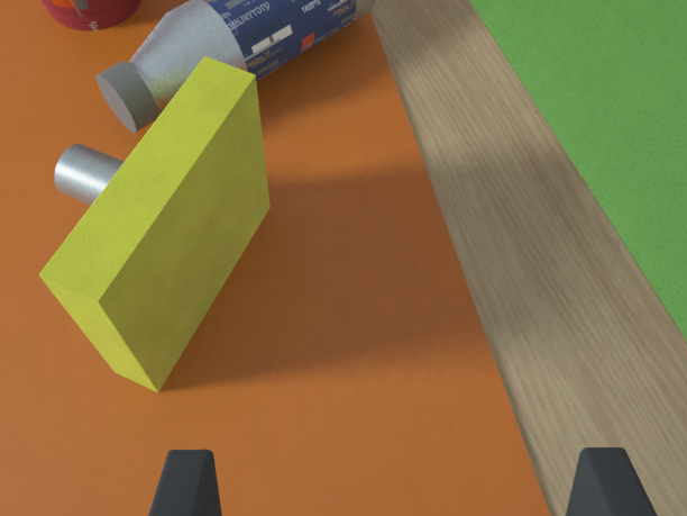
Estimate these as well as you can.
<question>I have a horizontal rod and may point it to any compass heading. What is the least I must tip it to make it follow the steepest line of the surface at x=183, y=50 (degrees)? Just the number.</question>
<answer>33</answer>
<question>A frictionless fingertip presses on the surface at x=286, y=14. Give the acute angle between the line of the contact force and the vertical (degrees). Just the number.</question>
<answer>50</answer>
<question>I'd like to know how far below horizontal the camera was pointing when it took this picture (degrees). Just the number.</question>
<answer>61</answer>
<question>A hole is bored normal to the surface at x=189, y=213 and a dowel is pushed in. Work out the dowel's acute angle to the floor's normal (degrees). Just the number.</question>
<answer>90</answer>
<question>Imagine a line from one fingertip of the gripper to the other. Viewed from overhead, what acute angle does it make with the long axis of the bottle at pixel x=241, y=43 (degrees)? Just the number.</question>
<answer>42</answer>
